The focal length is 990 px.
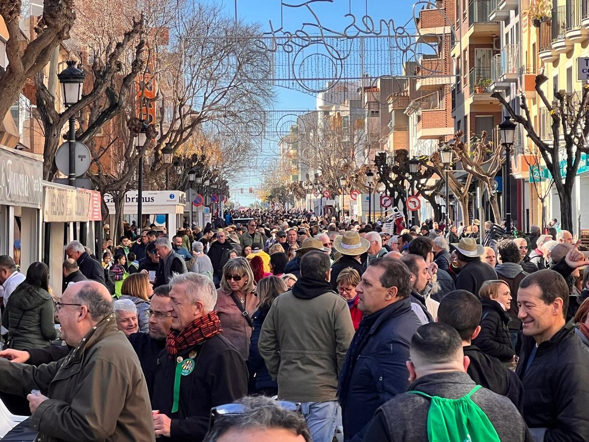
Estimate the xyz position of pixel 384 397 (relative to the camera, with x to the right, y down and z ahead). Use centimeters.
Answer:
(47, 92, 520)

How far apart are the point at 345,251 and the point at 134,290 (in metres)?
3.25

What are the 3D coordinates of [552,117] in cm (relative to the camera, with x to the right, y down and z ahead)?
(588, -236, 2261)

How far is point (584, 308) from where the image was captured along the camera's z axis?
5922 mm

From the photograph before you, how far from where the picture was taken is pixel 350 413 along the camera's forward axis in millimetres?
5328

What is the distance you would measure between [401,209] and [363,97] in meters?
17.7

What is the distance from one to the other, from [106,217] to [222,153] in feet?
105

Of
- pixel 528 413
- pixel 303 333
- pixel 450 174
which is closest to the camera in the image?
pixel 528 413

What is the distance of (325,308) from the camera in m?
7.21

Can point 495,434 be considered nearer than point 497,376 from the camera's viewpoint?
Yes

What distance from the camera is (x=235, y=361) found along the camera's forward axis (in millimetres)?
5410

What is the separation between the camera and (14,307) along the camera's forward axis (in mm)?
9648

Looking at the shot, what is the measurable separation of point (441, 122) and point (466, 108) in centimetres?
672

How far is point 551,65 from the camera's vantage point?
37.0 m

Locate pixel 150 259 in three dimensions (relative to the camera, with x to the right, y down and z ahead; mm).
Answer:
(-2482, 658, 17172)

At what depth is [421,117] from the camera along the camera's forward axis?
58.4 m

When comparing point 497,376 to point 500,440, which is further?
point 497,376

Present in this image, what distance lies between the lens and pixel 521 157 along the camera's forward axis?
41094 millimetres

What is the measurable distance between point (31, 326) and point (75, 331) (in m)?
5.09

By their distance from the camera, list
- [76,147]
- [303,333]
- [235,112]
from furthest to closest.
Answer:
[235,112], [76,147], [303,333]

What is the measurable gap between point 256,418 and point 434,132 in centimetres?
5531

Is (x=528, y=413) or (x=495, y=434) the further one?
(x=528, y=413)

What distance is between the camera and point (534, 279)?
18.2ft
